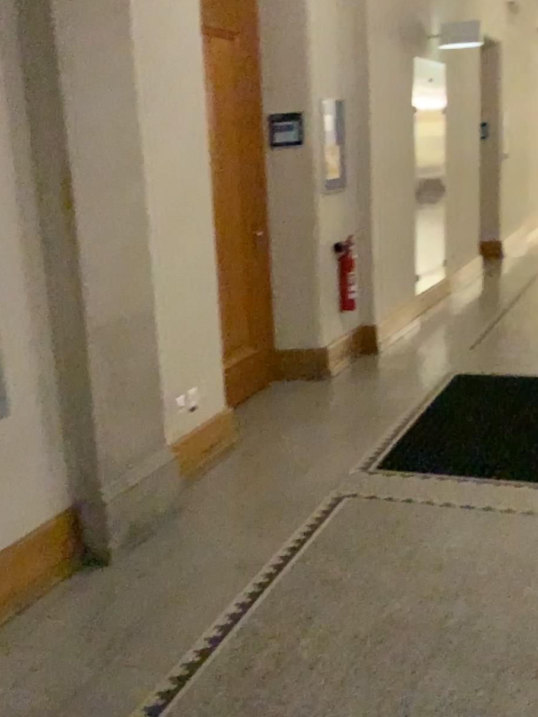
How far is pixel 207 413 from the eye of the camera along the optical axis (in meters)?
4.63

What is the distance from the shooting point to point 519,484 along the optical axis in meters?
4.25

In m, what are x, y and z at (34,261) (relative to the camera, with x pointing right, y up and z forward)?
(-0.83, 0.34, 3.30)

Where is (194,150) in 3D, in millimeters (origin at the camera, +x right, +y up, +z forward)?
(-347, 967, 4374)

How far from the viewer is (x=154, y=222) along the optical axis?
13.6ft

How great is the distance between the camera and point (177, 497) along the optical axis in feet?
13.9

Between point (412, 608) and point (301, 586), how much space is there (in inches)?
16.0

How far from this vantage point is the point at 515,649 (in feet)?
9.28

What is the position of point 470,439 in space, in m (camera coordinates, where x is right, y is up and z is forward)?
(1.04, -0.42, 4.94)

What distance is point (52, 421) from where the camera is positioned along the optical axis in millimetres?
3429

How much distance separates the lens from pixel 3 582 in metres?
3.14

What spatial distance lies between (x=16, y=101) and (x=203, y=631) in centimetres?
188

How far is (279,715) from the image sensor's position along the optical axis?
2512 millimetres

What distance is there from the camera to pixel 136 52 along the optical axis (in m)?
3.94
